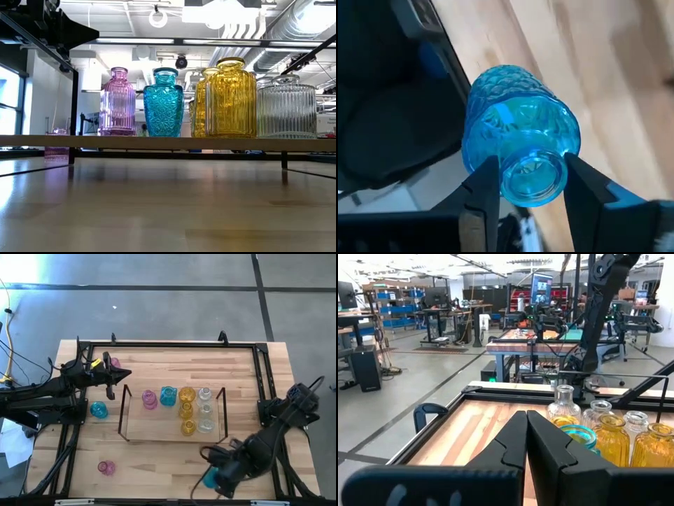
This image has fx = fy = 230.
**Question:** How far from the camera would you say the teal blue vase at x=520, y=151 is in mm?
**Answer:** 102 mm

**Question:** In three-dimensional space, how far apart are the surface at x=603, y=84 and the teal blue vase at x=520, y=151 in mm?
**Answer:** 215 mm

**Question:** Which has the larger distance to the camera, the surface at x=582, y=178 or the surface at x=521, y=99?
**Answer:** The surface at x=521, y=99

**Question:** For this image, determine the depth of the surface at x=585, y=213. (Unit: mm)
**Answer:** 75 mm

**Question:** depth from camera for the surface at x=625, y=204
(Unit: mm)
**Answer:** 61 mm

